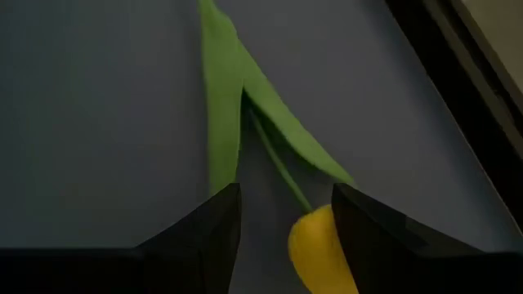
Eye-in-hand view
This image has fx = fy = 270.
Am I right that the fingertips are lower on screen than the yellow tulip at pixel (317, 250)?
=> No.
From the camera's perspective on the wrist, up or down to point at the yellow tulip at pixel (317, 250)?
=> In image space, the end effector points at the yellow tulip at pixel (317, 250) after moving down.
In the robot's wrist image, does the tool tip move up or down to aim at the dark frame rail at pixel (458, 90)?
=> To point straight at the dark frame rail at pixel (458, 90), the robot's hand shifts in its camera picture up.
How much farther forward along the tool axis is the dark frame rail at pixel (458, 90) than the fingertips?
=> In the gripper's forward direction, the gap from the tips to the dark frame rail at pixel (458, 90) measures 40 mm.
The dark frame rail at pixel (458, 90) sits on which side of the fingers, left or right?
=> To line up with the dark frame rail at pixel (458, 90), the gripper must shift right.
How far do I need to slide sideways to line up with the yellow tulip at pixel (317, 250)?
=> The lateral move that lines the hand up with the yellow tulip at pixel (317, 250) is 9 mm right.
